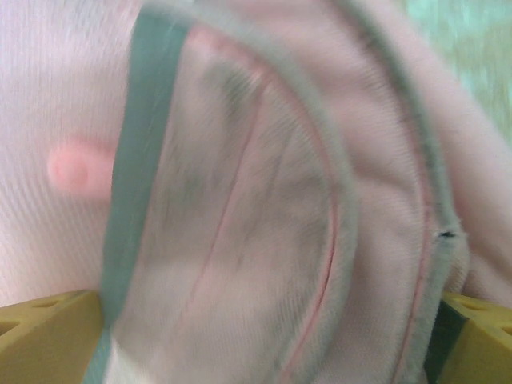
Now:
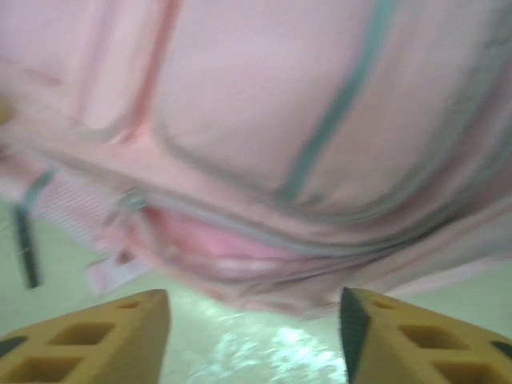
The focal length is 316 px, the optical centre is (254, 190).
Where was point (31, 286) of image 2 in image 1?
out of view
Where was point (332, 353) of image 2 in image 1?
out of view
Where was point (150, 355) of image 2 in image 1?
on the gripper
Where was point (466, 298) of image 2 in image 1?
out of view
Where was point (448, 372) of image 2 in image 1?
on the gripper
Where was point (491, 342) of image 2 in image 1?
on the gripper
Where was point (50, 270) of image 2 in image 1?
out of view
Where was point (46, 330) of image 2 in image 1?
on the gripper
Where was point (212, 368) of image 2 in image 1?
out of view
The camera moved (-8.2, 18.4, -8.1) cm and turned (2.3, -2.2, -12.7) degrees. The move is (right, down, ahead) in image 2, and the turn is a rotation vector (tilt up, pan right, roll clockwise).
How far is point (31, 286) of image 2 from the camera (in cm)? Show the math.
In image 1: out of view, so can't triangulate
Estimated depth ~ 28.4 cm
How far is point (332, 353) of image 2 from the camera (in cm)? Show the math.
In image 1: out of view, so can't triangulate
Estimated depth ~ 20.1 cm
